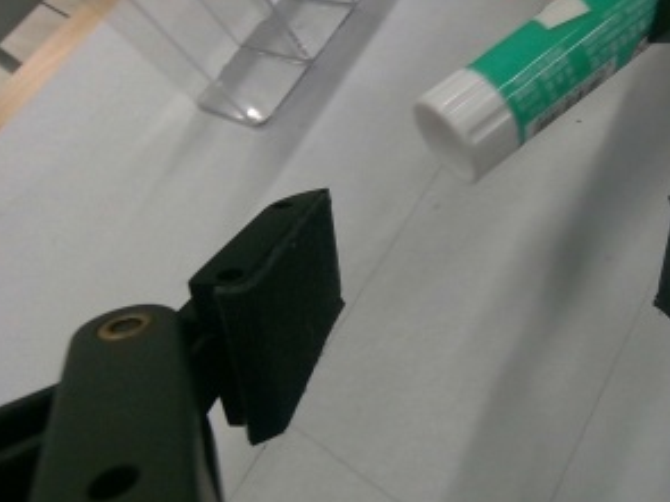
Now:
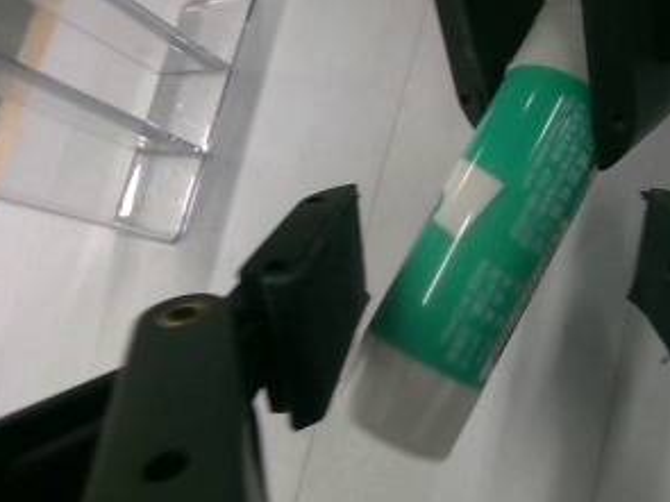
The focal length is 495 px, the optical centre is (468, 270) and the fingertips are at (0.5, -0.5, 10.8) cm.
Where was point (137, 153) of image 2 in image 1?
[243, 48]
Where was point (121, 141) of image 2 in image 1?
[233, 31]
